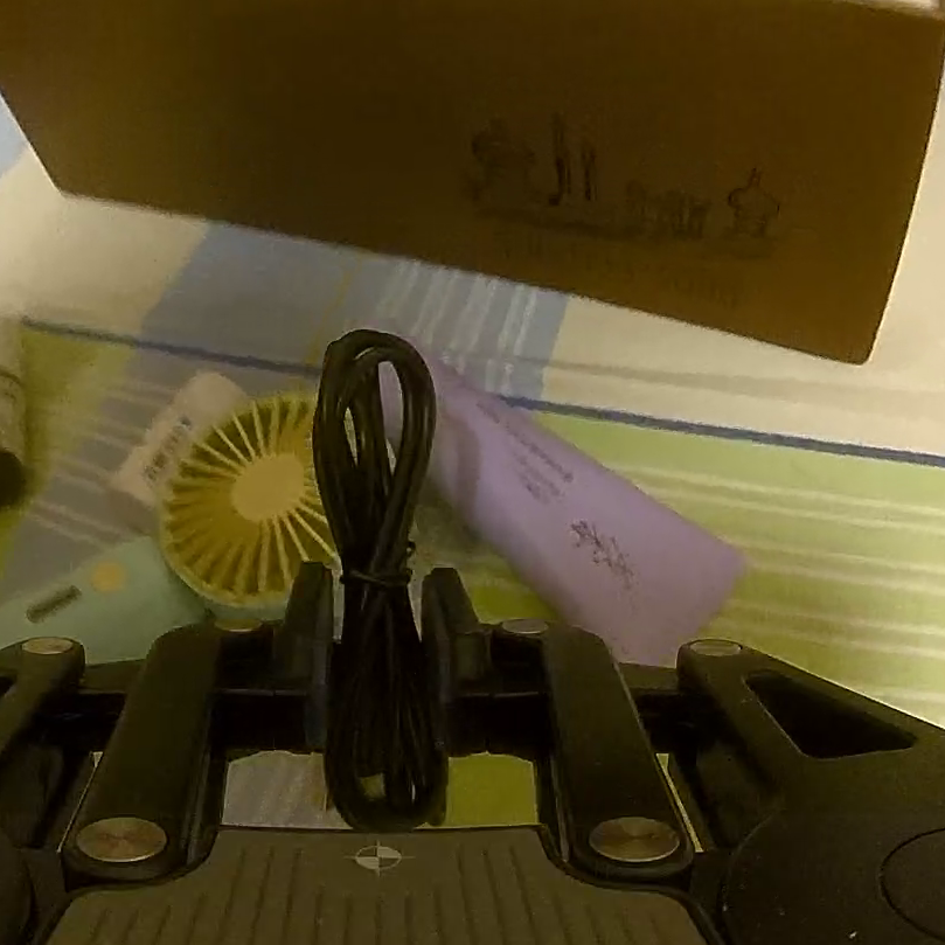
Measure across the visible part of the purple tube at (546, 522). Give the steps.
Real span ≈ 3.4 cm
Endpoints: (516, 570), (589, 457)
Span in the image = √((589 - 516)² + (570 - 457)²) = 135 px
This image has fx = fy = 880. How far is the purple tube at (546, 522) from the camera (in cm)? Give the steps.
Depth = focal length × real span / span in the image = 880 × 3.4 / 135 = 22.2 cm
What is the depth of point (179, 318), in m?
0.312
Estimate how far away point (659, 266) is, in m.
0.242
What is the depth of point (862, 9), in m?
0.149
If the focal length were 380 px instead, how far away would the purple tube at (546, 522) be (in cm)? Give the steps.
Depth = focal length × real span / span in the image = 380 × 3.4 / 135 = 9.6 cm
